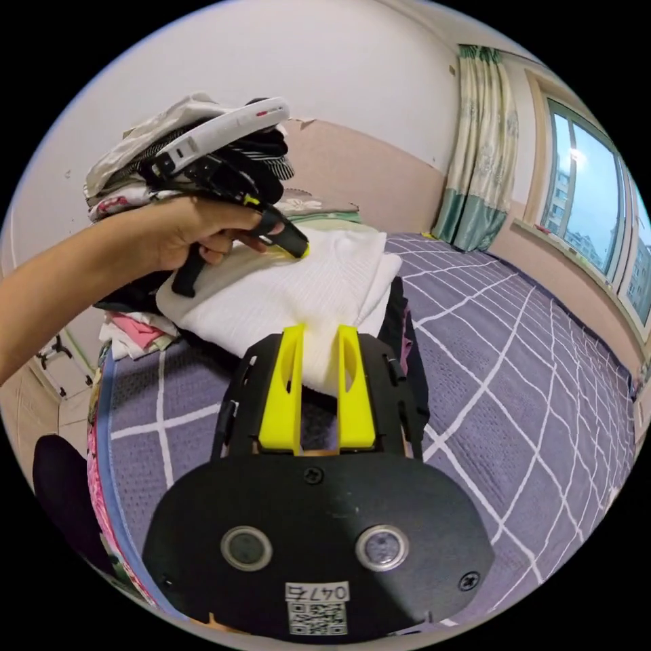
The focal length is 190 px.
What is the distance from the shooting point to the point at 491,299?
60.5 cm

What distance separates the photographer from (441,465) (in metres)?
0.19

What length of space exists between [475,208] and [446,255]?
55.6cm

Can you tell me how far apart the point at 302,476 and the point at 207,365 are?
0.979 ft

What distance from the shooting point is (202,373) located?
10.39 inches

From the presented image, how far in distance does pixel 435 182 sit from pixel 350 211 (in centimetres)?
119.6

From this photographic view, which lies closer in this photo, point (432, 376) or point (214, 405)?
point (214, 405)

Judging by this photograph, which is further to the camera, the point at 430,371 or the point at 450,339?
the point at 450,339

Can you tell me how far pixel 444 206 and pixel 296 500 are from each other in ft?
5.95

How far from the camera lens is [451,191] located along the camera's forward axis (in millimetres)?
1067

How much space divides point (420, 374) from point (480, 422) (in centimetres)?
14.7

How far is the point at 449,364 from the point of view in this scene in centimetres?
32.9

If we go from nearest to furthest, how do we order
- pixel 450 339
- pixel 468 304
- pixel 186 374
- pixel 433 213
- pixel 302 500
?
1. pixel 302 500
2. pixel 186 374
3. pixel 450 339
4. pixel 468 304
5. pixel 433 213

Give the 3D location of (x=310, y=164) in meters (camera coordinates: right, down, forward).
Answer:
(-0.073, -0.802, 0.715)

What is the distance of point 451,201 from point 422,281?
1166 mm

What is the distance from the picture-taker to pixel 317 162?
720mm

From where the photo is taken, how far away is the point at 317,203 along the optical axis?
615mm

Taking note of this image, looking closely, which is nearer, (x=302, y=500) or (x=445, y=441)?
(x=302, y=500)

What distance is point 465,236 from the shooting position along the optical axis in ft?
3.63

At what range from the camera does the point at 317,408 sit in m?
0.25

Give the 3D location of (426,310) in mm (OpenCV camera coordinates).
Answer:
(272, -53, 467)

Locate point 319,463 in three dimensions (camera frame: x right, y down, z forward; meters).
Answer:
(-0.002, 0.039, 0.048)

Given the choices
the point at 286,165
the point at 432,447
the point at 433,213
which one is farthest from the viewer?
the point at 433,213
